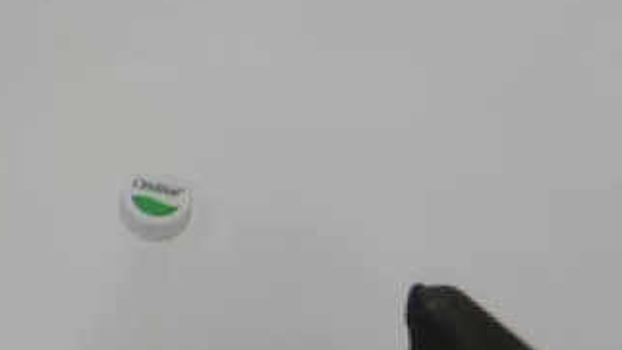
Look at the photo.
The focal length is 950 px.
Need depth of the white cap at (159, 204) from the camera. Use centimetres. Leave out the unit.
42.0
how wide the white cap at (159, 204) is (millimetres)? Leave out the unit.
32
